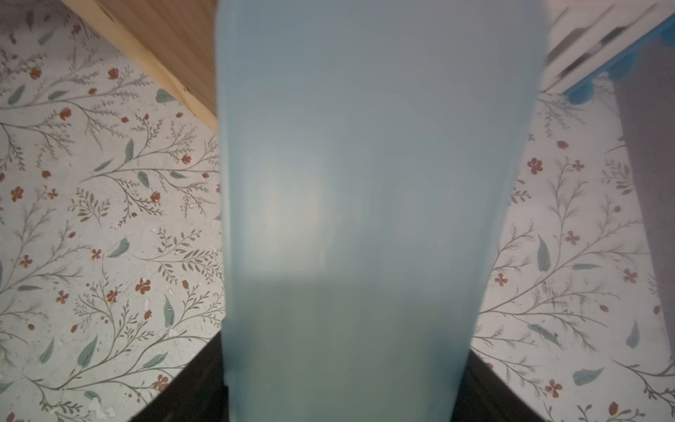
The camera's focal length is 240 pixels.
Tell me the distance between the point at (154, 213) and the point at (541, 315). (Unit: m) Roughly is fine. Approximately 0.43 m.
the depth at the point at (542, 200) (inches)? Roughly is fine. Approximately 10 in.
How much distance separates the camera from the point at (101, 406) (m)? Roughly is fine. Approximately 0.25 m.
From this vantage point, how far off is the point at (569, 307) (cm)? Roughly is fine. Approximately 24 cm.
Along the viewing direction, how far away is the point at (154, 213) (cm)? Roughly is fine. Approximately 27 cm.
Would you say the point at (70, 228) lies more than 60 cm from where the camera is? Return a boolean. False
